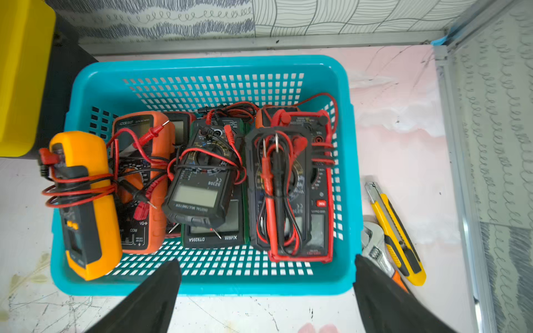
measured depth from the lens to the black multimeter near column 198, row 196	19.8cm
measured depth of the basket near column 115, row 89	26.3cm
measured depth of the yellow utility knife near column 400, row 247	28.8cm
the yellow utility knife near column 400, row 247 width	3.4cm
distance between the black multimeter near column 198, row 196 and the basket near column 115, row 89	20.2cm
